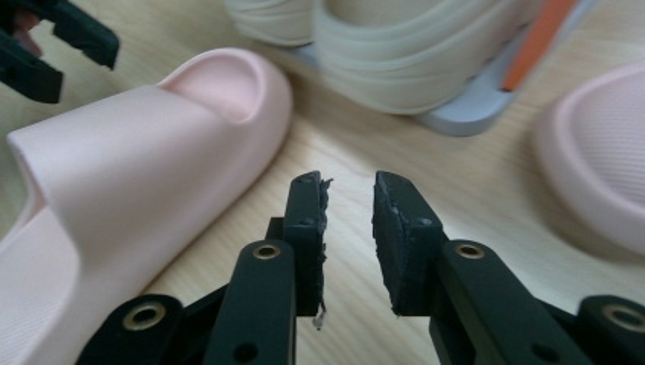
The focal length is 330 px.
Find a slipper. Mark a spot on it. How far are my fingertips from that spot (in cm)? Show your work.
Where the fingertips would meet: pixel (347, 207), depth ≈ 11.2 cm
Slipper: pixel (140, 163), depth ≈ 15.6 cm
Forward = object depth - fingertip depth = 15.6 - 11.2 = 4.4 cm
Right of the fingertips ≈ -9.4 cm
Down from the fingertips ≈ -1.8 cm
Distance = √(forward² + right² + down²) = √(4.4² + (-9.4)² + (-1.8)²) = 10.5 cm
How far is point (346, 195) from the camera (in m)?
0.181
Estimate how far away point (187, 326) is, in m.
0.061
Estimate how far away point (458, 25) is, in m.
0.143
